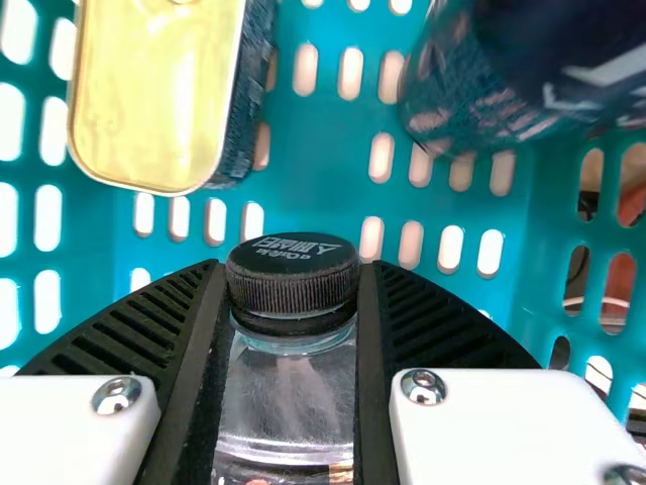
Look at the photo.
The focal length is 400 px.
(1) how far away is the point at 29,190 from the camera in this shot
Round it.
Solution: 15 cm.
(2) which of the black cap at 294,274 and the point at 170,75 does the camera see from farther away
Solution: The point at 170,75.
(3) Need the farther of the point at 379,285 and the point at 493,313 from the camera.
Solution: The point at 493,313.
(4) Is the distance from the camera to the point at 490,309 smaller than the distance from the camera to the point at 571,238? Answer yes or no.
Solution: No.
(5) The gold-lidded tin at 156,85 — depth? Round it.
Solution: 13 cm.
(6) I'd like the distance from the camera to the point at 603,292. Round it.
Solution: 13 cm.
